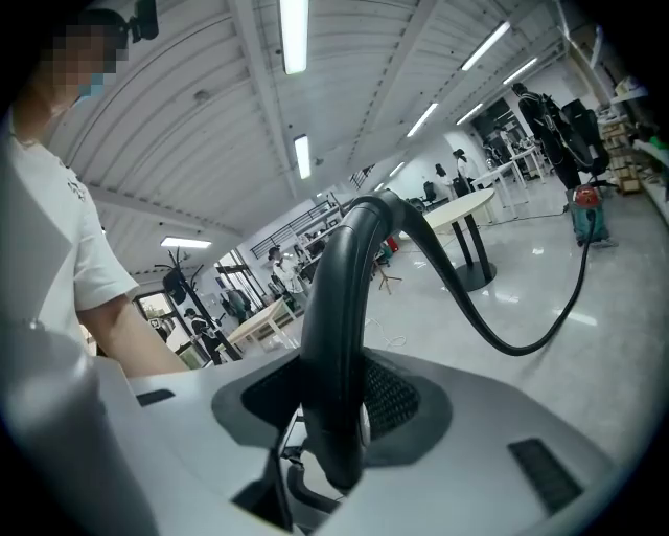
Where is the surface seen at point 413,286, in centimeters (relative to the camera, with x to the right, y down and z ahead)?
(110.4, 19.3, 202.1)

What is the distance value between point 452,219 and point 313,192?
14.454 ft

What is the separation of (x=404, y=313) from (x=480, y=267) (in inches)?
39.31

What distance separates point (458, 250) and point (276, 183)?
11.758 ft

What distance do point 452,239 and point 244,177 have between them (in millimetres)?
3832

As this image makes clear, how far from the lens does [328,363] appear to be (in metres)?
0.087

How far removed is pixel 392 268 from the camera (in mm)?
3123

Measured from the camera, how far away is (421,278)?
2051 mm

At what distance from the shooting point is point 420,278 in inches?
81.47

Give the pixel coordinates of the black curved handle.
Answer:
(341, 315)

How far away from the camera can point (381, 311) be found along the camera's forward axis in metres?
1.980

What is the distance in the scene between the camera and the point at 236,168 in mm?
1985

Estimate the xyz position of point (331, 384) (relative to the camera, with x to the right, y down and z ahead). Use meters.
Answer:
(0.000, 0.067, 0.084)

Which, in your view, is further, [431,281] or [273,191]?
[273,191]

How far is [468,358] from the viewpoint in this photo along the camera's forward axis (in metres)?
0.763

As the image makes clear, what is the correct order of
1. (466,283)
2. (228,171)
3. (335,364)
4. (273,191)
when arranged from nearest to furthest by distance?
(335,364) < (466,283) < (228,171) < (273,191)

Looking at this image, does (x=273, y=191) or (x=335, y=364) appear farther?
(x=273, y=191)

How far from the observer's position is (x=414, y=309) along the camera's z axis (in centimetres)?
159.6
